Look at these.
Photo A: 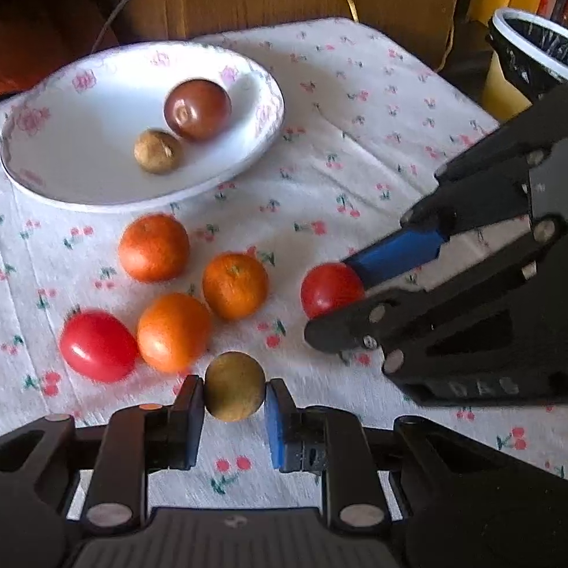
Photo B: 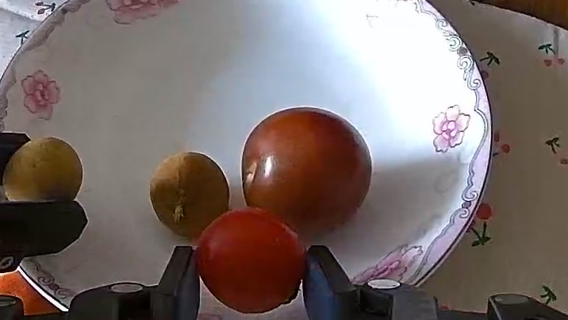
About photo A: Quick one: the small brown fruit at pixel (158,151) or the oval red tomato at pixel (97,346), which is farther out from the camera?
small brown fruit
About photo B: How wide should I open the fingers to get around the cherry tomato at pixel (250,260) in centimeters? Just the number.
2.8
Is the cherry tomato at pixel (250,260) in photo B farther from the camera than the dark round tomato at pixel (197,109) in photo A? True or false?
false
